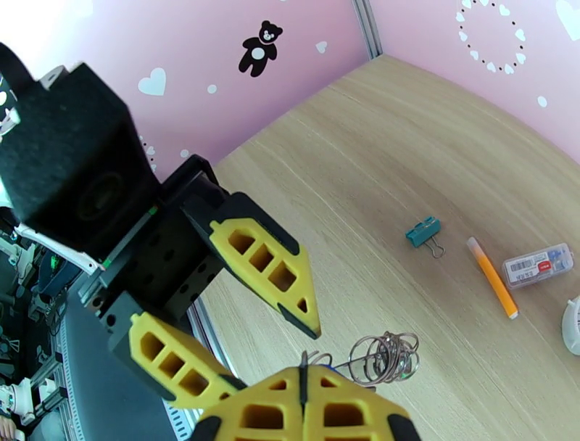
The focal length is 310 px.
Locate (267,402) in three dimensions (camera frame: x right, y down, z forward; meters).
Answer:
(-0.008, 0.045, 0.069)

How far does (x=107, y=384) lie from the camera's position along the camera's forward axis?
1.579 ft

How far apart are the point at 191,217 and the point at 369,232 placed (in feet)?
1.21

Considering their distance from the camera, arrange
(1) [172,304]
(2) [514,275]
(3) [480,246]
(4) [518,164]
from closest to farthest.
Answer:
(1) [172,304], (2) [514,275], (3) [480,246], (4) [518,164]

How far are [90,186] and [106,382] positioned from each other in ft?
2.14

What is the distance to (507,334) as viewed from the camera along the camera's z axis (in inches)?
12.07

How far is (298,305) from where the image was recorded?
125mm

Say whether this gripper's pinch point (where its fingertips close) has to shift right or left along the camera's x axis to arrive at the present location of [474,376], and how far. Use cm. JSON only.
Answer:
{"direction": "right", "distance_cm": 21.8}

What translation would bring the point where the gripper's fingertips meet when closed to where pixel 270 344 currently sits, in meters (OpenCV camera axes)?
(-0.046, 0.121, 0.336)

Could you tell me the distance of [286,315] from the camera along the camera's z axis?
12.7 centimetres

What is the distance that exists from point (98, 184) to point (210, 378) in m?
0.08

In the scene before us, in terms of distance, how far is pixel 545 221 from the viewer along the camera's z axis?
13.88 inches

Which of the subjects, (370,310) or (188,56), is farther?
(188,56)

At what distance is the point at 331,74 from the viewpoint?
0.79 m

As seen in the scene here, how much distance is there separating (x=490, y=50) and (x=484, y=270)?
0.44 metres

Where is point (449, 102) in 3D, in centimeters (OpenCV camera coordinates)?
(31.9, -27.0, 54.9)

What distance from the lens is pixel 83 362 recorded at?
53.8 cm

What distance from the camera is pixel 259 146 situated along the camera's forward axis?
674 millimetres

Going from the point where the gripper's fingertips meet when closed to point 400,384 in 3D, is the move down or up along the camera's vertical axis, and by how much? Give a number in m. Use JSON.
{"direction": "down", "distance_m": 0.148}

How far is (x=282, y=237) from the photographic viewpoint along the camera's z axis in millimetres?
130

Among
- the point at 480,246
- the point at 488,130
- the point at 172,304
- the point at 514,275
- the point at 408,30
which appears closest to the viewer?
the point at 172,304

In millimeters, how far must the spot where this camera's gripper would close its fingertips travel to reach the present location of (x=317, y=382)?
13

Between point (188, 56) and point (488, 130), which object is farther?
point (188, 56)

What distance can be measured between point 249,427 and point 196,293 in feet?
0.38

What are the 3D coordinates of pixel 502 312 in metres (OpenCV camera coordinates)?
(0.270, 0.111, 0.324)

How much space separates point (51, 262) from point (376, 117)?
44.42 inches

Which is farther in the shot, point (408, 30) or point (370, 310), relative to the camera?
point (408, 30)
